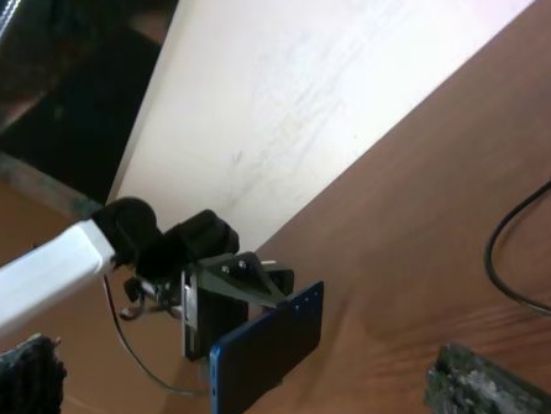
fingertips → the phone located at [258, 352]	0.246m
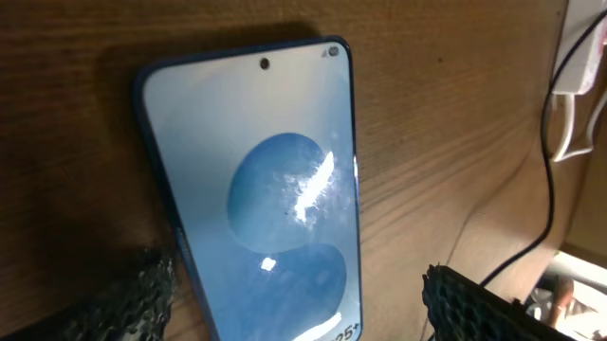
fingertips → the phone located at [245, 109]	0.054m
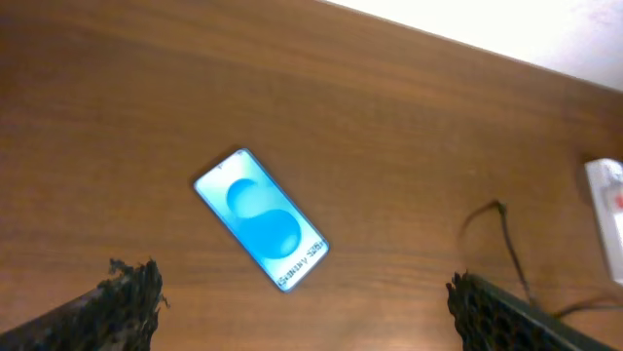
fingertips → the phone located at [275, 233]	0.266m
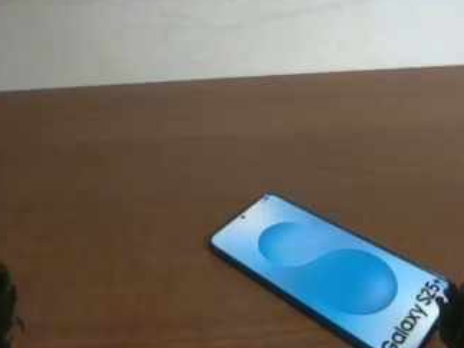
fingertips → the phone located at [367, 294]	0.227m
